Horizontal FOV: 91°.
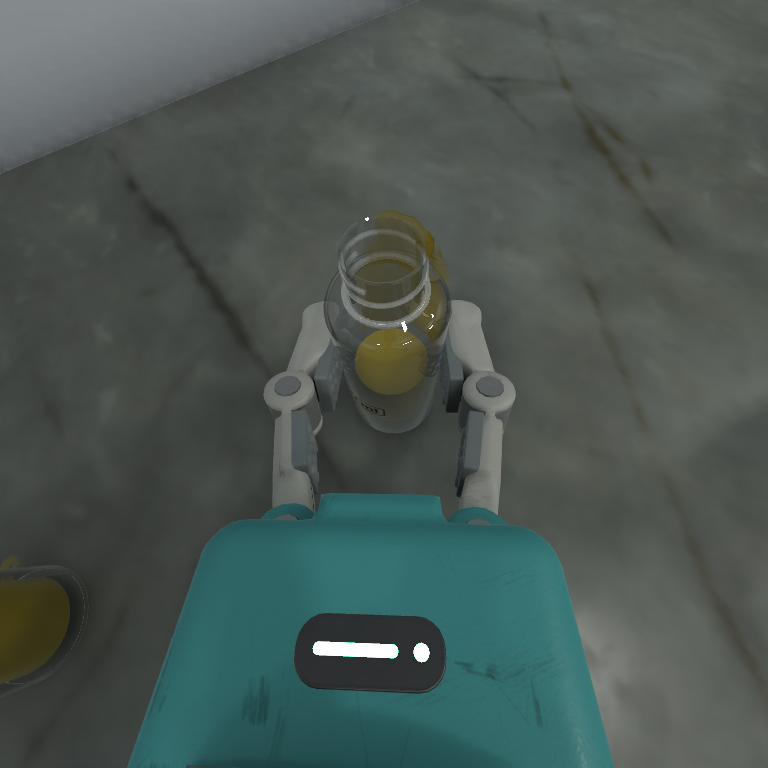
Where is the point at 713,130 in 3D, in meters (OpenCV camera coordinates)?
(0.180, -0.138, 0.207)

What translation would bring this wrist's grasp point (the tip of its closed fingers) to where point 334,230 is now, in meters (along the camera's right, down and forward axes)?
(-0.028, -0.065, 0.074)

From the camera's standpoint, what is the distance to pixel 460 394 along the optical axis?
102mm

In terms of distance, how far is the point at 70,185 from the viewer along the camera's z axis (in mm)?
216

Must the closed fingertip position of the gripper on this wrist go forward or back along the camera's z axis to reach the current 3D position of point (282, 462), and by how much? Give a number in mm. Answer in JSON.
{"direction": "back", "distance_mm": 37}

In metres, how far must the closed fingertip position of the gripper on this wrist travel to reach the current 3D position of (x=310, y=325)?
0.025

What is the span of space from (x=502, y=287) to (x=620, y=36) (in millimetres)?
211

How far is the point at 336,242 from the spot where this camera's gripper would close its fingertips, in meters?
0.096

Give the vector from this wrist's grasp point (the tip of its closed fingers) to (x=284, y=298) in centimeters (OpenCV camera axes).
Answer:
(-4.9, -2.7, 6.0)

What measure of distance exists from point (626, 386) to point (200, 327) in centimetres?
18.8

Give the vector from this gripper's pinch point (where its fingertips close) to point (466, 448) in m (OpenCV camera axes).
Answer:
(0.016, 0.028, -0.036)

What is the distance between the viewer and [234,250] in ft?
0.630

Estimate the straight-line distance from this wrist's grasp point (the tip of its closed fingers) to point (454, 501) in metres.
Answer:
0.067

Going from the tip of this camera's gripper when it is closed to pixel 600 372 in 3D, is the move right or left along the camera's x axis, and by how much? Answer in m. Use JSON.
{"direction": "right", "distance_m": 0.088}

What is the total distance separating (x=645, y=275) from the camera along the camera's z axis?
17.5 centimetres

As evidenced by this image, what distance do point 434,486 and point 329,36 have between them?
320mm

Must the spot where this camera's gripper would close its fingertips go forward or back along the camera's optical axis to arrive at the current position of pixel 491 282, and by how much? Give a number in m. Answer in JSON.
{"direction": "forward", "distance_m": 0.058}

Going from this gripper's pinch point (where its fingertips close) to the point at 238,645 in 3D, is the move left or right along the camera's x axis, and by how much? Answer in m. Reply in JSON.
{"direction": "left", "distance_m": 0.021}

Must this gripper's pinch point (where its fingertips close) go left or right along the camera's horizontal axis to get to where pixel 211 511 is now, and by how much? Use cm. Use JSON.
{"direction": "left", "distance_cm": 6.8}

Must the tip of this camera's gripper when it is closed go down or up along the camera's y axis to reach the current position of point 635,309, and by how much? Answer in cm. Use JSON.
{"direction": "up", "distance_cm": 2.0}
